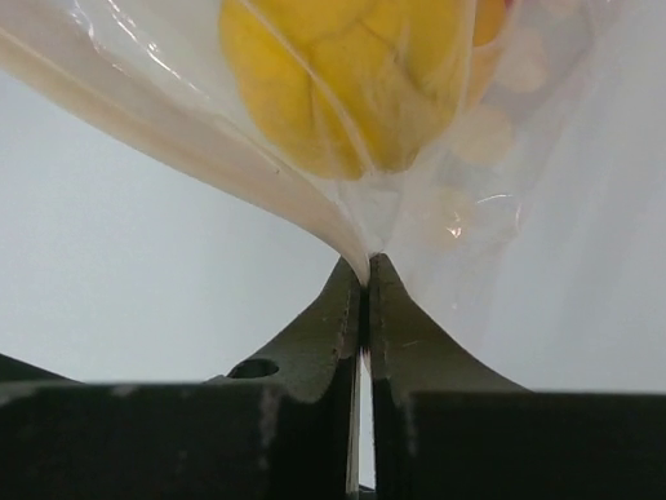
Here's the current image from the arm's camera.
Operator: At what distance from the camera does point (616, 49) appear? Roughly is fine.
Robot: About 27 centimeters.
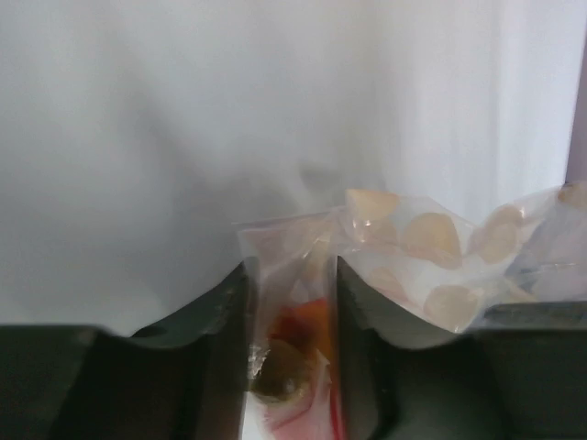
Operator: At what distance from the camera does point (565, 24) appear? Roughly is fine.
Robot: About 39 centimeters.
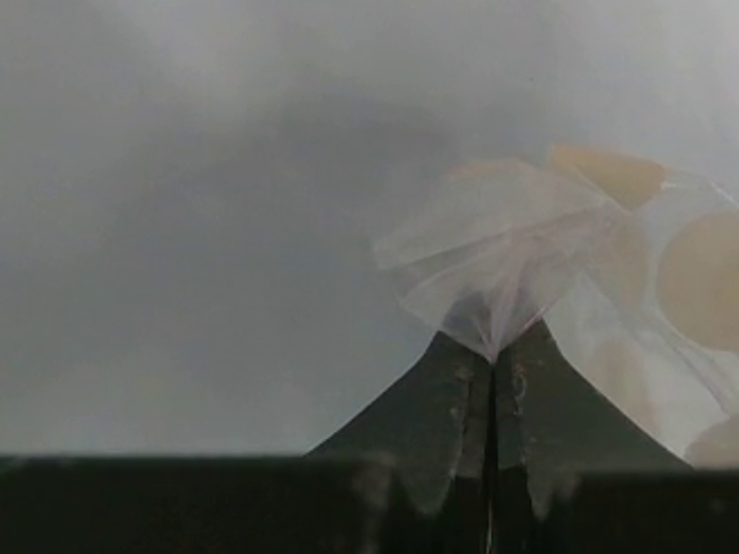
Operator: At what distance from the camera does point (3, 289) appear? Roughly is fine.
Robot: About 14 centimeters.
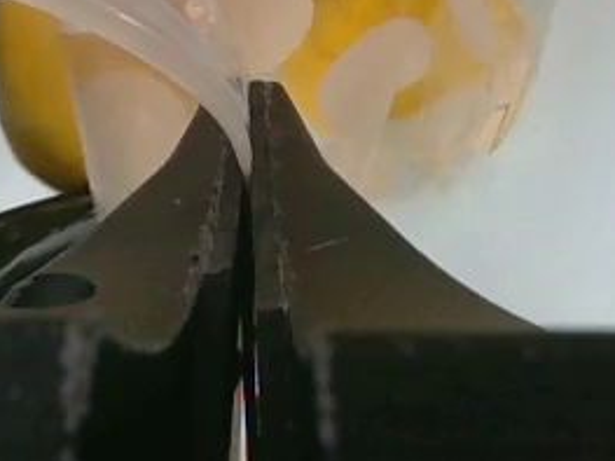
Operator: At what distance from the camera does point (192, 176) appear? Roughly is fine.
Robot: About 11 centimeters.
